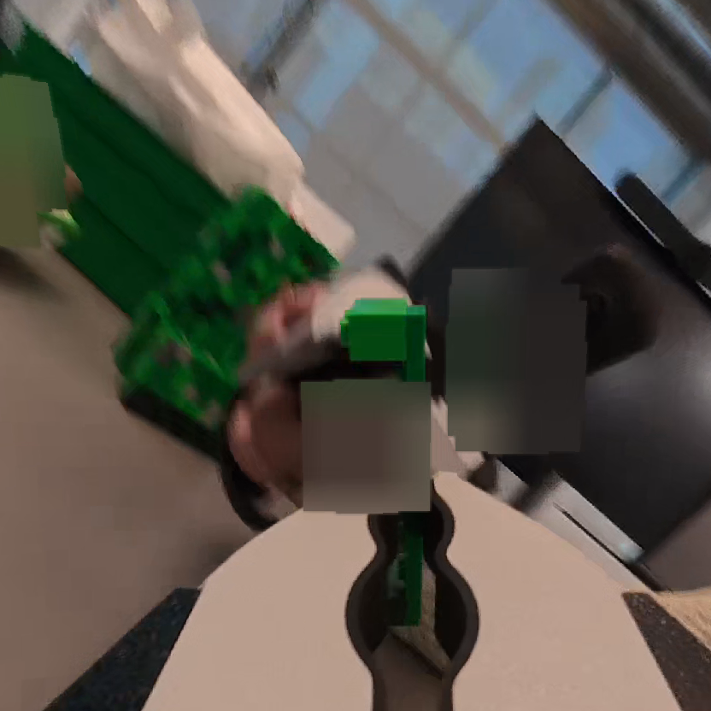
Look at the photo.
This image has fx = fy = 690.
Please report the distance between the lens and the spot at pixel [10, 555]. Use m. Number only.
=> 0.219
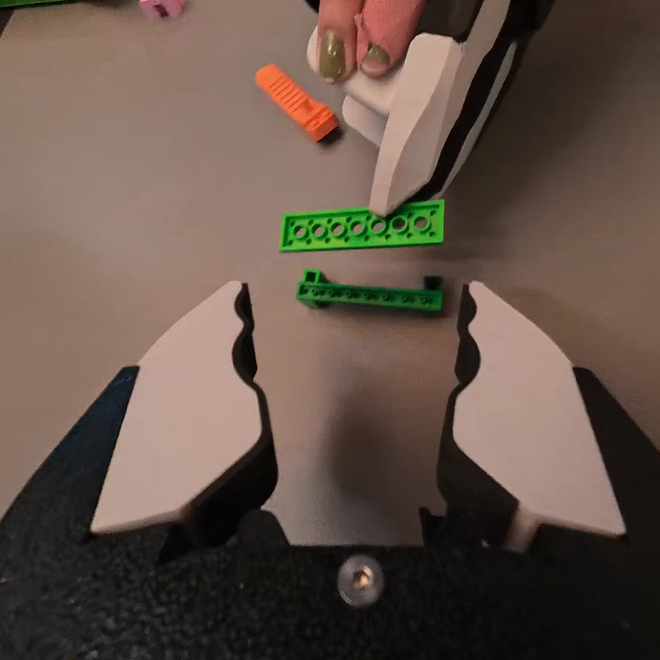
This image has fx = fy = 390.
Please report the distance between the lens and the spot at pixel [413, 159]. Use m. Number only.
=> 0.125
